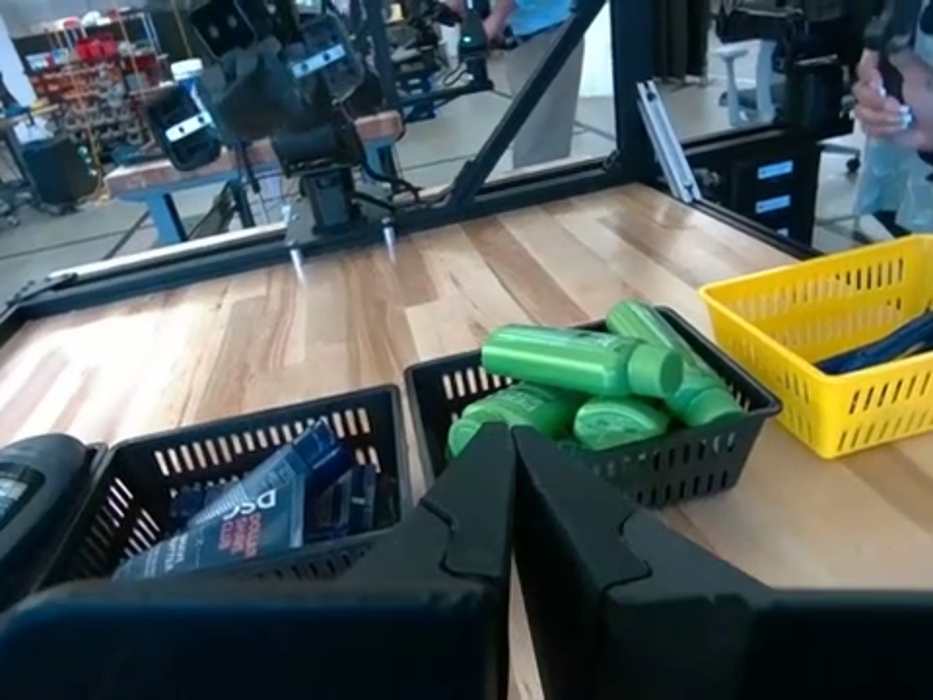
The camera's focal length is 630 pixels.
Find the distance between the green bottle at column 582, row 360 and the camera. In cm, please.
~29.1 cm
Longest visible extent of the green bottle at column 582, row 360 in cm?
~9.9 cm
